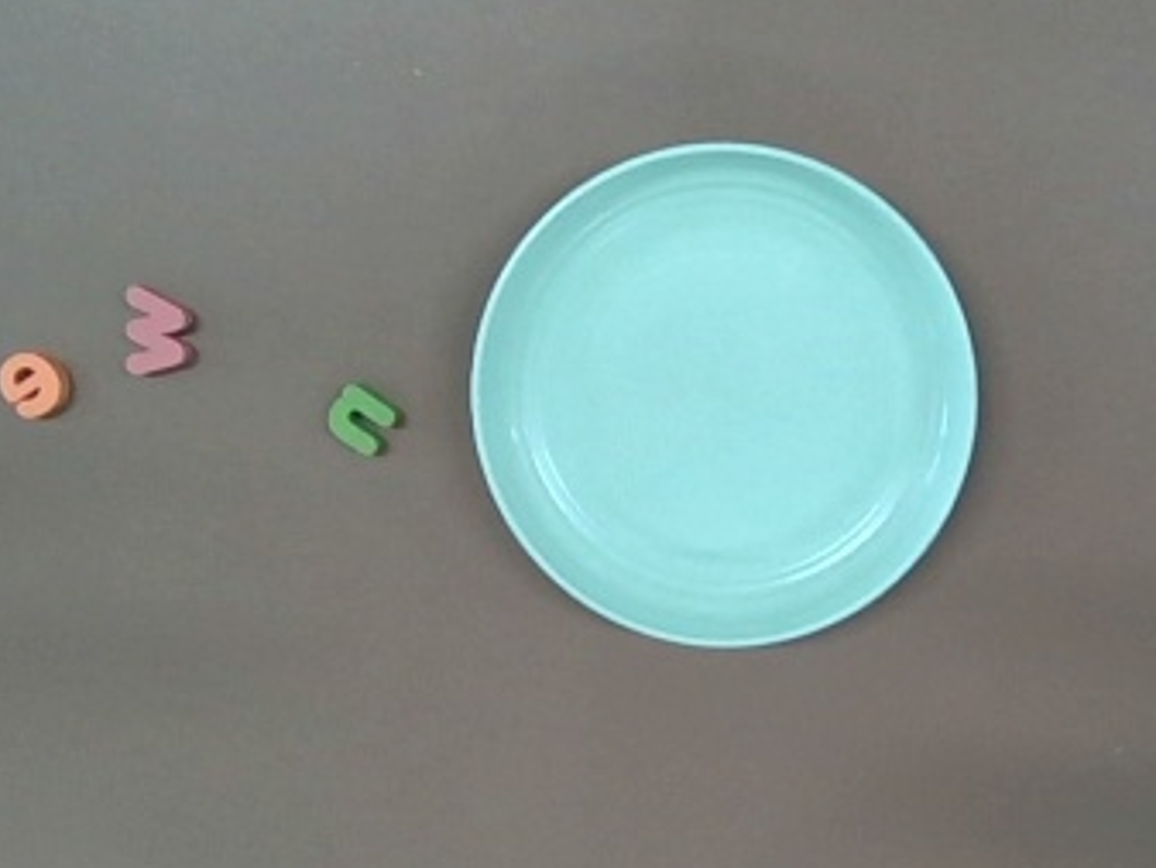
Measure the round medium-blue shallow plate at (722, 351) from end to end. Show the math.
Real span: about 19.8 cm
Opposite edges: (471, 396), (975, 396)
Apparent span = 975 - 471 = 504 px
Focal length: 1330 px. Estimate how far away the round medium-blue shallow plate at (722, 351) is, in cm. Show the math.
Distance = focal length * real span / apparent span = 1330 * 19.8 / 504 = 52.2 cm
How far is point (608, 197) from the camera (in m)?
0.511
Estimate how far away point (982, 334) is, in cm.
53.6
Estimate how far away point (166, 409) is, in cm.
55.4
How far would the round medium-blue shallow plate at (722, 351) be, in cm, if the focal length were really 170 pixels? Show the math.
Distance = focal length * real span / apparent span = 170 * 19.8 / 504 = 6.7 cm
